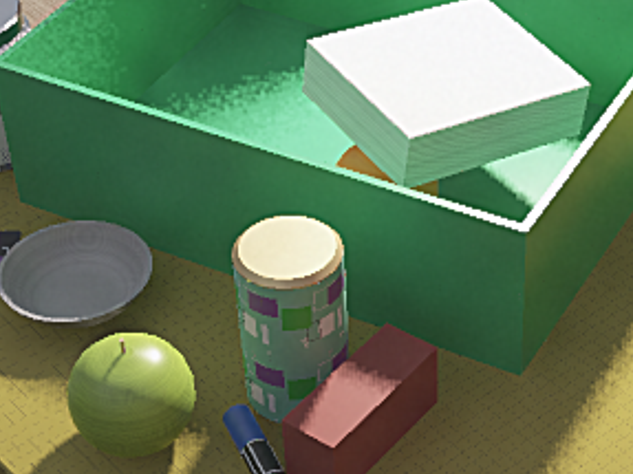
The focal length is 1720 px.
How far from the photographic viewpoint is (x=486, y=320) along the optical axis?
3.567 feet

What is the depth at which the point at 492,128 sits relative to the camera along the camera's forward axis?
1142 millimetres

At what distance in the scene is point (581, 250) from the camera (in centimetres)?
113.7

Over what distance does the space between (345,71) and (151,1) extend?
23.9 centimetres

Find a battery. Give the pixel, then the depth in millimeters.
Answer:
(254, 450), 1038 millimeters

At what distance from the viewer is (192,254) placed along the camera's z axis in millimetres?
1200

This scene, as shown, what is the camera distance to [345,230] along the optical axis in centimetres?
110.6

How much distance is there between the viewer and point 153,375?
102.5cm

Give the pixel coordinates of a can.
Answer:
(290, 309)

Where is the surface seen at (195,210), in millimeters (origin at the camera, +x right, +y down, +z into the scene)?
(-81, -18, 1171)

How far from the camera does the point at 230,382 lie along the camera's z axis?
1111 millimetres

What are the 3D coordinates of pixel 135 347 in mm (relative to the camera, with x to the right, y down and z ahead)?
(-108, 66, 1037)

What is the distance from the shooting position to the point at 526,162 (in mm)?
1269
